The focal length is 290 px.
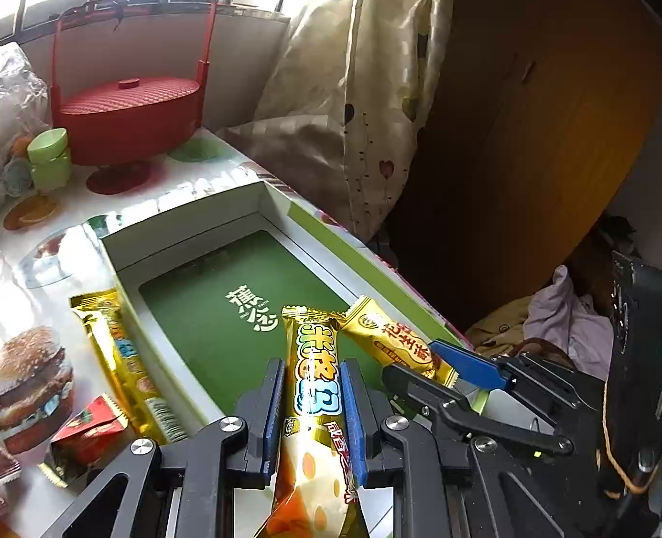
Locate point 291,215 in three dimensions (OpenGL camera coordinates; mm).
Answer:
(-32, 44, -240)

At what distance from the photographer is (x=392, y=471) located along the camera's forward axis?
0.062m

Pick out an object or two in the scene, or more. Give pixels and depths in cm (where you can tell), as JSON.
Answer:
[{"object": "open green box", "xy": [216, 316], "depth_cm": 17.9}, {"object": "red packet", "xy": [87, 432], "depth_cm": 8.7}, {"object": "long gold snack bar", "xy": [315, 403], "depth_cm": 9.5}, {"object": "green cup", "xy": [49, 158]}, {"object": "curtain", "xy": [360, 91], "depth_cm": 50.6}, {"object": "red handled basket", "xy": [125, 111], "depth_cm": 23.5}]

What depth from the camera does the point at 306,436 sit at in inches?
3.25

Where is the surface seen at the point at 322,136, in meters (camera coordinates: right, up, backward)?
(-0.013, 0.266, -0.549)

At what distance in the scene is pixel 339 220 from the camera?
1.929 ft

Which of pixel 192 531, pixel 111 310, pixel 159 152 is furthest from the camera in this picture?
pixel 159 152

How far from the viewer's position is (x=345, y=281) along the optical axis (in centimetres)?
22.9

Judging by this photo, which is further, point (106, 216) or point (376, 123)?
point (376, 123)

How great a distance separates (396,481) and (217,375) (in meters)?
0.123

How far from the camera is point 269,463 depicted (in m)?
0.065

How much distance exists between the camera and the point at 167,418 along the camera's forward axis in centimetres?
11.0

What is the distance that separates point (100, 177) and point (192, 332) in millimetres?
243

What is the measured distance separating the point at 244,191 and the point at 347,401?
19.5 cm

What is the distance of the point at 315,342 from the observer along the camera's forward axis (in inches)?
4.90

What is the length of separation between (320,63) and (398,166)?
0.981ft

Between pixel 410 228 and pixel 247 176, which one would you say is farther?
pixel 410 228

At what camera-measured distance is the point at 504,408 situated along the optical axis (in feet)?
0.639
